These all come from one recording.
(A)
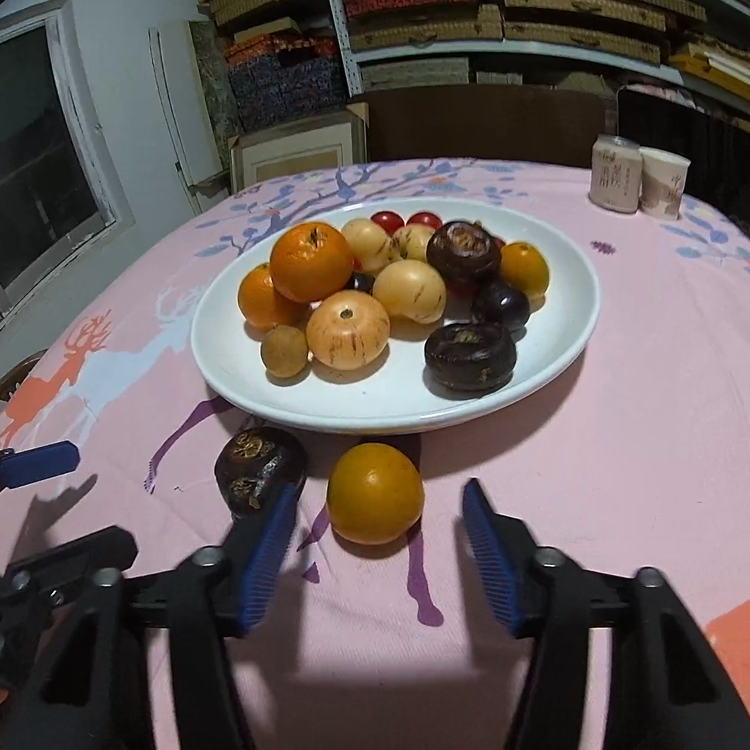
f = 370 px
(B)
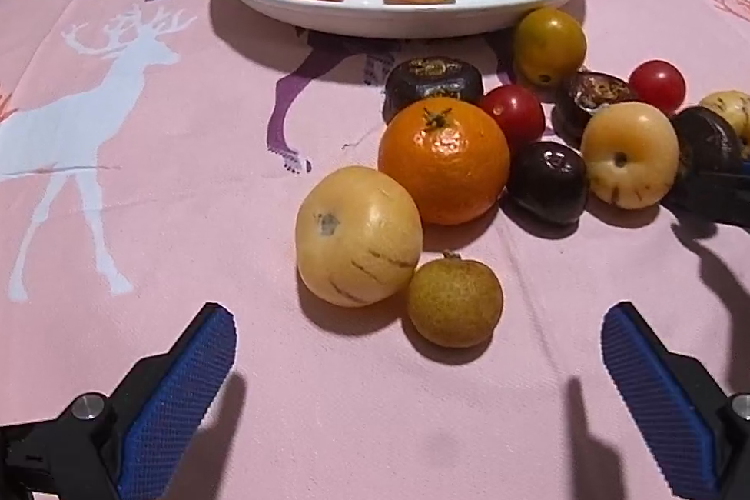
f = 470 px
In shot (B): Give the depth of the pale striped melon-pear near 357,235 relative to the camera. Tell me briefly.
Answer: Maybe 131 mm.
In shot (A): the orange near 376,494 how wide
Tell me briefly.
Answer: Probably around 35 mm.
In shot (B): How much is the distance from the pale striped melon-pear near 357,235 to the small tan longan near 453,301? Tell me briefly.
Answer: Just about 33 mm.
